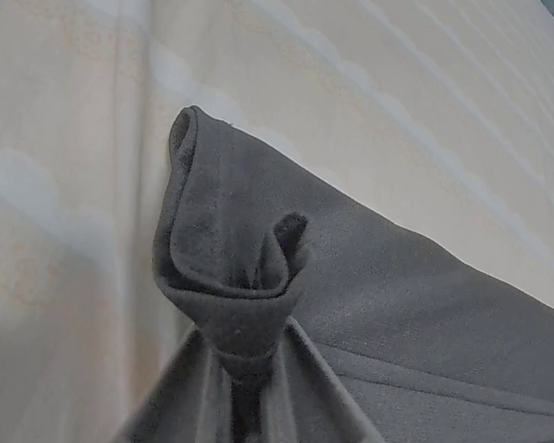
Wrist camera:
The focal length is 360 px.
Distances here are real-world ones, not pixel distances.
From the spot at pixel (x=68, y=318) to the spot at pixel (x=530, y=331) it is 25.2 centimeters.
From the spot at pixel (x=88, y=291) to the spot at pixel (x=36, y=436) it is 4.1 centimeters.
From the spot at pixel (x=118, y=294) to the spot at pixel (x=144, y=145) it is 4.8 centimeters.
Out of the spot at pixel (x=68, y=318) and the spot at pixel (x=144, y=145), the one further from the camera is the spot at pixel (x=144, y=145).
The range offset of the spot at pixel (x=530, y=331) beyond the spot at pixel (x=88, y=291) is 11.7 centimeters.
